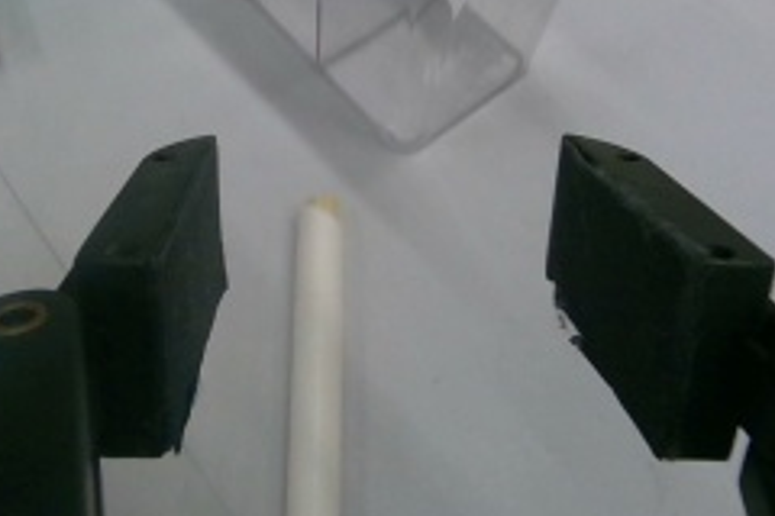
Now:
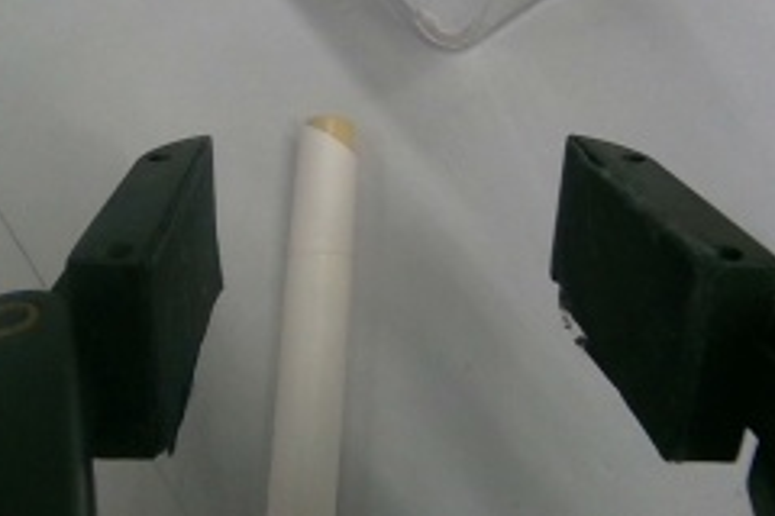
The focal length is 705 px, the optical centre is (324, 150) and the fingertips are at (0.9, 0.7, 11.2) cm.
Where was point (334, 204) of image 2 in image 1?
[327, 258]
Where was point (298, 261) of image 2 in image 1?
[302, 303]
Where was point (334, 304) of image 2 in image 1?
[331, 335]
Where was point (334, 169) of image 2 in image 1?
[326, 233]
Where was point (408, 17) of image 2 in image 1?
[375, 131]
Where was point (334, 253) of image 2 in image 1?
[330, 295]
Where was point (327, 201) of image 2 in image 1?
[322, 256]
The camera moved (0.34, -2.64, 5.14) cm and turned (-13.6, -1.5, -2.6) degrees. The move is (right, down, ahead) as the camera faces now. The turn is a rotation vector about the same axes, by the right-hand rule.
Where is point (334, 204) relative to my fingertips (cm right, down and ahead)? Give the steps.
Match in image 1: (327, 258)
Lens distortion: small
With the camera's turn undone = (327, 258) rotated by (13.6, 1.5, 2.6) degrees = (344, 90)
Shift in y = 90 − 204 = -114 px
Pixels from centre = 90 − 150 = -60 px
Depth = (focal length × move down − pixels from centre × move ahead) ÷ shift = (705 × (-2.64) − (-60) × 5.14) ÷ (-114) = (-1861.2 − (-308.4)) ÷ (-114) = -1552.8 ÷ (-114) = 13.6 cm
Right of the camera = (x − centre x) × depth ÷ focal length = (334 − 324) × 13.6 ÷ 705 = 0.2 cm
Down from the camera = (y − centre y) × depth ÷ focal length = (204 − 150) × 13.6 ÷ 705 = 1.0 cm
Offset = (right, down, depth) − fingertips = (0.2, 1.0, 13.6) − (0.9, 0.7, 11.2) = (-0.7, 0.3, 2.4) cm
Is that point where the fingertips would close? no
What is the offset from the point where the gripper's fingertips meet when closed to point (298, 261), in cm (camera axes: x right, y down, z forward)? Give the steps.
Match in image 1: (302, 303)
Lens distortion: small
With the camera's turn undone = (302, 303) rotated by (13.6, 1.5, 2.6) degrees = (318, 133)
Shift in y = 133 − 261 = -128 px
Pixels from centre = 133 − 150 = -17 px
Depth = (focal length × move down − pixels from centre × move ahead) ÷ shift = (705 × (-2.64) − (-17) × 5.14) ÷ (-128) = (-1861.2 − (-87.38)) ÷ (-128) = -1773.82 ÷ (-128) = 13.9 cm
Right of the camera = (x − centre x) × depth ÷ focal length = (298 − 324) × 13.9 ÷ 705 = -0.5 cm
Down from the camera = (y − centre y) × depth ÷ focal length = (261 − 150) × 13.9 ÷ 705 = 2.2 cm
Offset = (right, down, depth) − fingertips = (-0.5, 2.2, 13.9) − (0.9, 0.7, 11.2) = (-1.4, 1.5, 2.7) cm
Is that point where the fingertips would close? no
